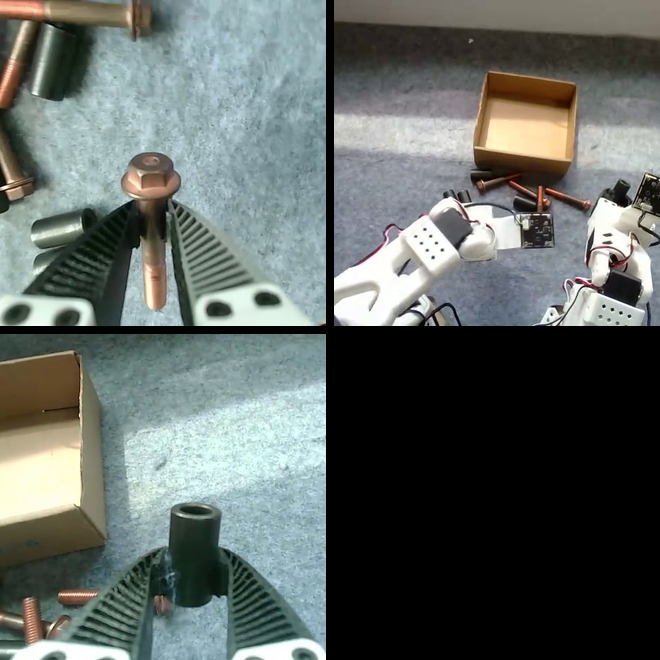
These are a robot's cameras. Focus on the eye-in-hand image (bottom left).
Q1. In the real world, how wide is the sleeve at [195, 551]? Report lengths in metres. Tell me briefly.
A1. To grasp the sleeve at [195, 551], the gripper must open about 0.018 m.

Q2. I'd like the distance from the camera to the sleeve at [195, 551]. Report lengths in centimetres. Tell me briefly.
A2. The estimated depth of the sleeve at [195, 551] from the camera is 11.1 cm.

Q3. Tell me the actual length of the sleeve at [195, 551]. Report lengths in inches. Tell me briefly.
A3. Taking its longest dimension, the sleeve at [195, 551] measures about 1.6 in.

